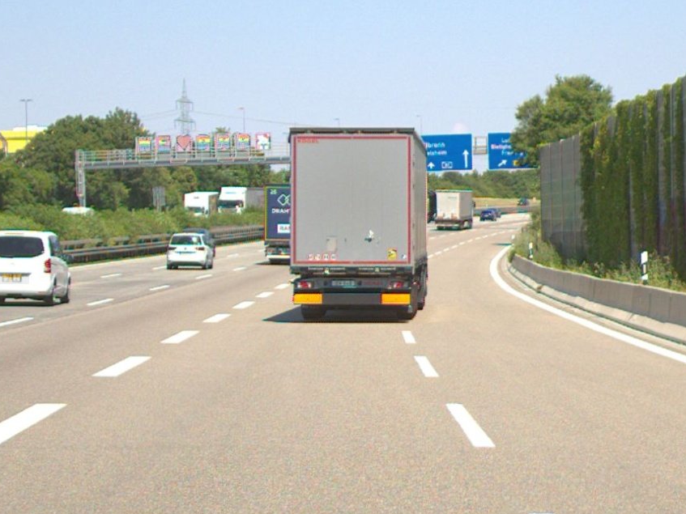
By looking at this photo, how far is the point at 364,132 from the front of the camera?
5594 cm

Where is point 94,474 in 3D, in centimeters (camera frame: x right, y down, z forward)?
(-168, 146, 1881)

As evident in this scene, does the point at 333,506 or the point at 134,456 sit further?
the point at 134,456

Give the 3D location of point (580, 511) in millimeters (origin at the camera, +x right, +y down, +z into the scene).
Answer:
(1408, 1506, 16424)

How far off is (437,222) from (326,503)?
3861 centimetres

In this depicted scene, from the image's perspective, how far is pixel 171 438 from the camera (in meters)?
22.6

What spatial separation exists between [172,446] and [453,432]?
3058mm

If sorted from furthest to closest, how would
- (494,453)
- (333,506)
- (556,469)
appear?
(494,453)
(556,469)
(333,506)

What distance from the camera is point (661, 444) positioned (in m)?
22.0

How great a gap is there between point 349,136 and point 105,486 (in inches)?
1496

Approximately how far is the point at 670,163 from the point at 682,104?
9.42 feet

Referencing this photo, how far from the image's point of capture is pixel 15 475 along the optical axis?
18657 millimetres

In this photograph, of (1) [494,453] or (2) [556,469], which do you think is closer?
(2) [556,469]

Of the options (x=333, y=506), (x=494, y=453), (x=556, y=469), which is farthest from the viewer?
(x=494, y=453)

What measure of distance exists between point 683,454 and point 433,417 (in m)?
4.70

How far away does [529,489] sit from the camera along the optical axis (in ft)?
59.4

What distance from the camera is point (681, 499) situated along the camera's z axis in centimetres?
1714

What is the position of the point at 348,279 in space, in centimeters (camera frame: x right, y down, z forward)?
(12, 45, 5574)

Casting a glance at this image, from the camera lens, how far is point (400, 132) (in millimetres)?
55926

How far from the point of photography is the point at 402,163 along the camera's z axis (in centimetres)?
5581

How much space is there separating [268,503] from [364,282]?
38.9 meters

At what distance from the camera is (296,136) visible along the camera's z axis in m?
55.8
